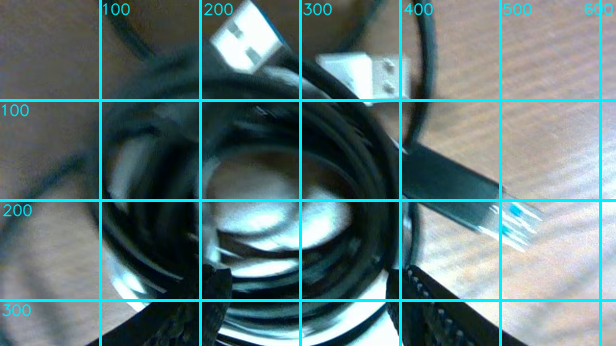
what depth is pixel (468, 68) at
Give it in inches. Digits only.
4.6

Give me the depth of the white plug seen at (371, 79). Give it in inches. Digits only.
4.3

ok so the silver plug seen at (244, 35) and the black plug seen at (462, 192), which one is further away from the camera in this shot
black plug

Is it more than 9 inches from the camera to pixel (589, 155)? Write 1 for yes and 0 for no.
0

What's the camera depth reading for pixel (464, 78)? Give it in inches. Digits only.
4.6

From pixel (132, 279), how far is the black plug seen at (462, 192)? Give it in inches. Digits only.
4.9

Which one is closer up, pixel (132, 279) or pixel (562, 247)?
pixel (132, 279)

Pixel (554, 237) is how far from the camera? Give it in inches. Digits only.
5.8

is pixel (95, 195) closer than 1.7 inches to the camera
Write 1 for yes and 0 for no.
0

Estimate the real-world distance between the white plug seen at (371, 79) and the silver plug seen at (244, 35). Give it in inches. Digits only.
1.7

